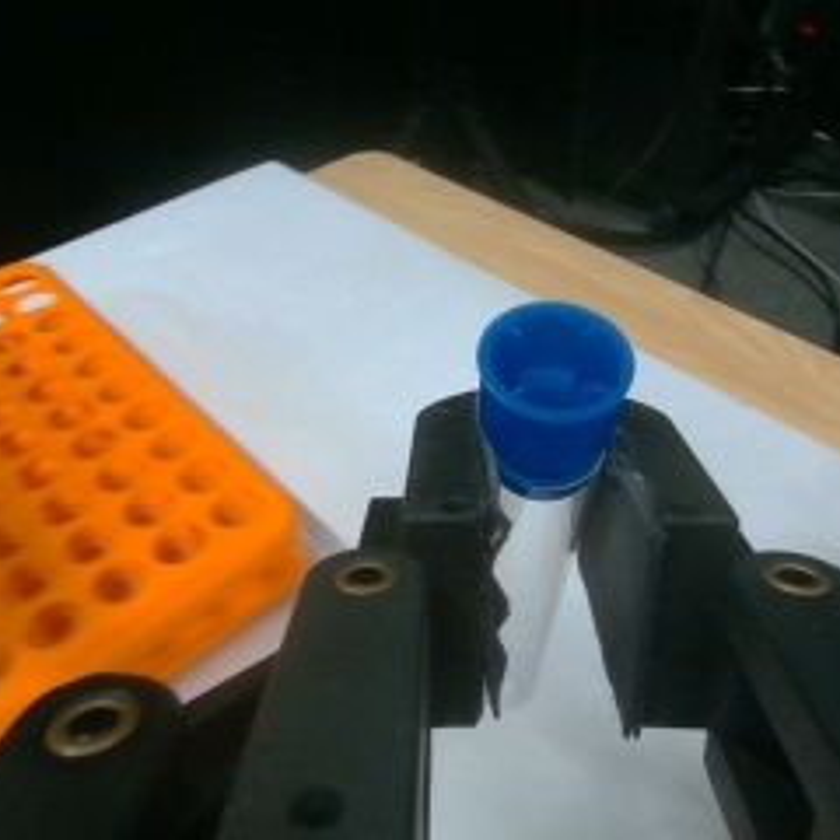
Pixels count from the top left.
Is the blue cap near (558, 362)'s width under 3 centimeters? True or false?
True
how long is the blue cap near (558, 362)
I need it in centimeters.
2.0 centimeters
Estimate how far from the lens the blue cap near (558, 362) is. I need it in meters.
0.076 meters
